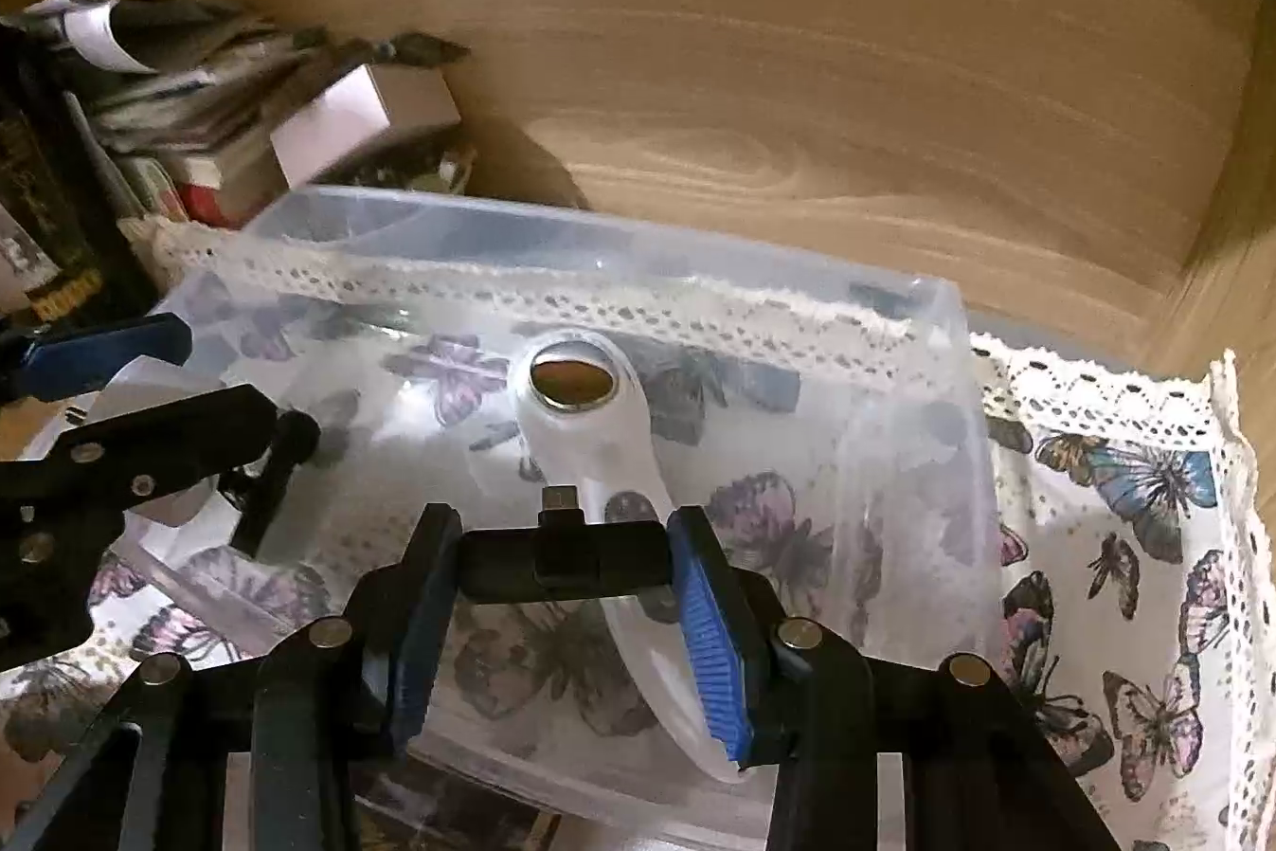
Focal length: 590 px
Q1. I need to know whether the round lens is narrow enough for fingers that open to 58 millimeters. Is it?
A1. Yes

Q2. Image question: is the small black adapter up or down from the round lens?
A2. Down

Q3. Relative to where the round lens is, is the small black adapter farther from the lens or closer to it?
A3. Closer

